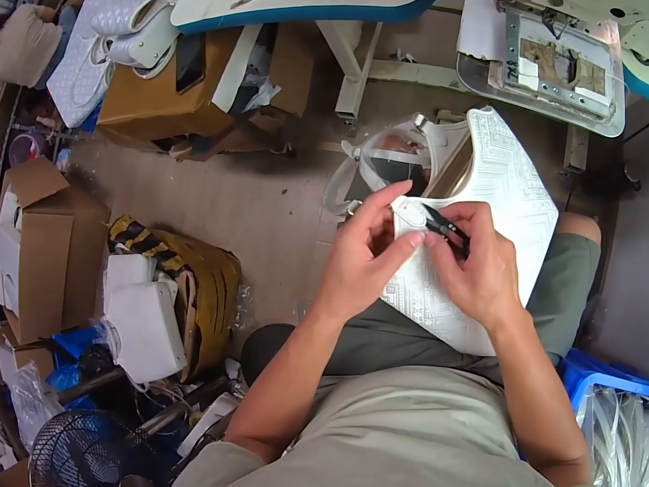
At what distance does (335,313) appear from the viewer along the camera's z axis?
33.2 cm

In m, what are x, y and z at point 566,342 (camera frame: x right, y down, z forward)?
(0.394, 0.162, 0.403)

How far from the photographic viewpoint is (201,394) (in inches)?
43.19

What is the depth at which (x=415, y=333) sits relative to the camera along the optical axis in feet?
1.428

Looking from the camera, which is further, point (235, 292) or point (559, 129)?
point (235, 292)

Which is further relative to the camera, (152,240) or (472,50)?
(152,240)

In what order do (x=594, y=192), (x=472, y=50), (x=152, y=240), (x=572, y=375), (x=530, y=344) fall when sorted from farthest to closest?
1. (x=152, y=240)
2. (x=594, y=192)
3. (x=572, y=375)
4. (x=530, y=344)
5. (x=472, y=50)

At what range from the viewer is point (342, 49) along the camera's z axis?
781mm

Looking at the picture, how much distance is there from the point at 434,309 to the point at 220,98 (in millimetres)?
589

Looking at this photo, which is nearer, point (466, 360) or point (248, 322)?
point (466, 360)

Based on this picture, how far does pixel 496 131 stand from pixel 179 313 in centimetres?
103.7

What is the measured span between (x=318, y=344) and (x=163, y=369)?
805 mm

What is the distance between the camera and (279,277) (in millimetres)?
1199

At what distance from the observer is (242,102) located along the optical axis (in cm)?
83.7

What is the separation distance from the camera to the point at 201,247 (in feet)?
3.637

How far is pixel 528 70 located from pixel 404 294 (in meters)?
0.263

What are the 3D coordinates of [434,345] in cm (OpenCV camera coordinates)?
(15.5, 14.6, 42.6)

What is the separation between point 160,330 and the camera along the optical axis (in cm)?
88.4

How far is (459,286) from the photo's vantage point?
296mm

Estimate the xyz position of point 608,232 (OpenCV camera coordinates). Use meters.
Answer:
(0.923, -0.057, 0.756)

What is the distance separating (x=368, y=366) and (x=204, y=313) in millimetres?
733

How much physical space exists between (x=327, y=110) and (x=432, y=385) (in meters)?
0.980

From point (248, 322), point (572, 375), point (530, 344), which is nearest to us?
point (530, 344)
